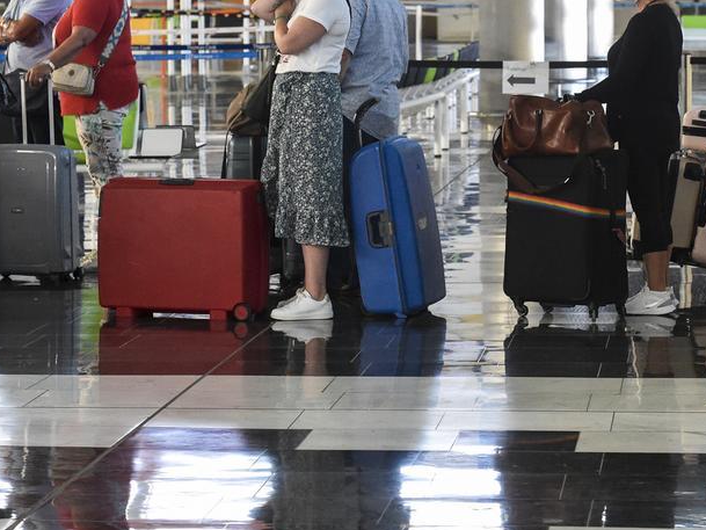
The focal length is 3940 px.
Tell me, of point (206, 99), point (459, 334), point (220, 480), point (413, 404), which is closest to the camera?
point (220, 480)

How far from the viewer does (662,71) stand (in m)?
14.6

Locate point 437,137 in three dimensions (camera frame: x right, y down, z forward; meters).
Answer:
(0.66, -1.00, 30.80)

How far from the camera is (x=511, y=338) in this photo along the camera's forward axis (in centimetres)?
1416

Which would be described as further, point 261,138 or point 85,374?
point 261,138

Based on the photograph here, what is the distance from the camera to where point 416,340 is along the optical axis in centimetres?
1408

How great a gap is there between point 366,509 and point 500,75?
31.2 m

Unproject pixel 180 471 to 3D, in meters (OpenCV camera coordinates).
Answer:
(-0.44, 0.52, 10.03)

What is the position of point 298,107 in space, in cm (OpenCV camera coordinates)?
(-20, -58, 1451)

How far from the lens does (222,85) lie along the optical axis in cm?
5166

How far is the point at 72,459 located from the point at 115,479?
0.49 m

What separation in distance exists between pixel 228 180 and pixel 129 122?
4.94m

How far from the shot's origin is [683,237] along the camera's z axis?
16.7 metres

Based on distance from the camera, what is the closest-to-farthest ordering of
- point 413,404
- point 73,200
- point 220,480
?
point 220,480, point 413,404, point 73,200

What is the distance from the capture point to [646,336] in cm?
1416

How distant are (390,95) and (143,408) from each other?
374cm

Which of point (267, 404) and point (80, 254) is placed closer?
point (267, 404)

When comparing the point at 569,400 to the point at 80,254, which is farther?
the point at 80,254

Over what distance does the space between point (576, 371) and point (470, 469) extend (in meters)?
2.83

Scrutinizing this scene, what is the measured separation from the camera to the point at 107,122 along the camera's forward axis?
17194 millimetres

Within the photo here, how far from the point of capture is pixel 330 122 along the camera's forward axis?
1450 centimetres

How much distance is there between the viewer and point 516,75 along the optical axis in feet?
73.0

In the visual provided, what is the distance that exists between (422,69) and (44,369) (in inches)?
587
